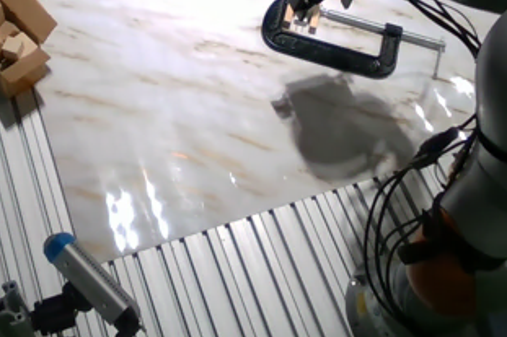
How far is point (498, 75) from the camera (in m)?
0.731
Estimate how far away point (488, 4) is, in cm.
85.3
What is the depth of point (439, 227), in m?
0.942
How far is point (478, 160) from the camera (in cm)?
87.8
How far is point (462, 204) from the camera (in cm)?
91.3
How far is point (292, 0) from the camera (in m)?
1.273
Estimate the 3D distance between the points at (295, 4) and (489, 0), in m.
0.449
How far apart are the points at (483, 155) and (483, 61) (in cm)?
15.9
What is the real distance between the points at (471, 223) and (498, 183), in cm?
7.5
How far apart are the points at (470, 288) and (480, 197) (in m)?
0.129
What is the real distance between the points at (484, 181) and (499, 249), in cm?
9.1
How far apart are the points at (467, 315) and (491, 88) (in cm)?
36.4
